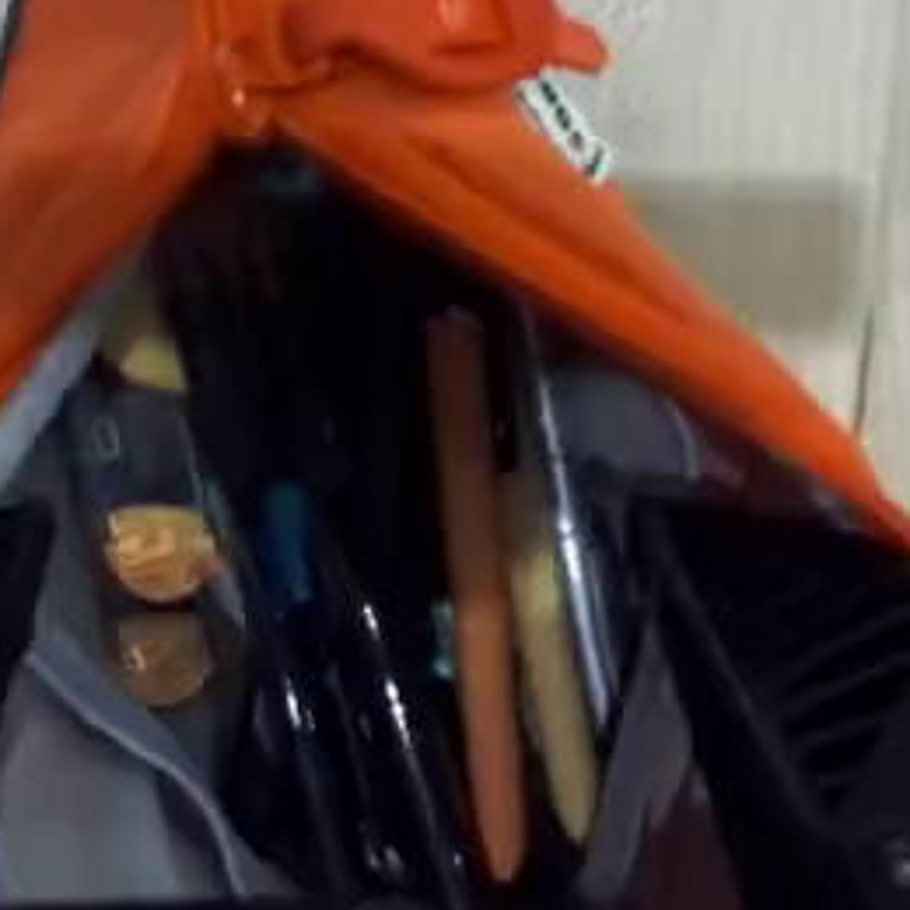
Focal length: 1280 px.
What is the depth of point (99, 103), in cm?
18.8
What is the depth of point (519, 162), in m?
0.186
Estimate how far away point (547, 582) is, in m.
0.229
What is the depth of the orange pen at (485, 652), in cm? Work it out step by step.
True size ≈ 10.7 cm
Opposite edges: (454, 312), (507, 880)
Apparent size = √((507 - 454)² + (880 - 312)²) = 570 px
Depth = focal length × true size / apparent size = 1280 × 10.7 / 570 = 24.0 cm
